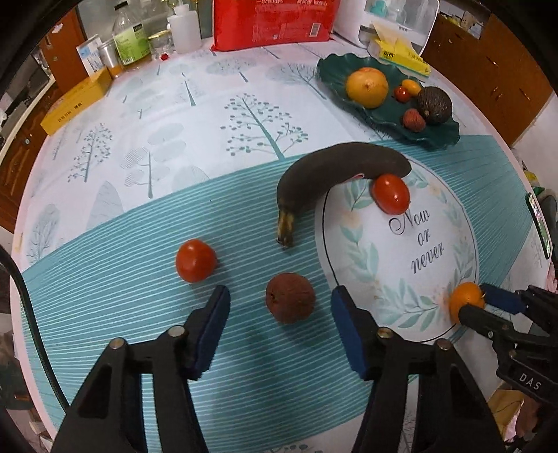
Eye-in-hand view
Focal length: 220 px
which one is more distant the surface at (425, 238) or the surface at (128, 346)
surface at (425, 238)
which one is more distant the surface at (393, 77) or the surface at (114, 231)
surface at (393, 77)
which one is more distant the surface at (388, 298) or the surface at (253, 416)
surface at (388, 298)
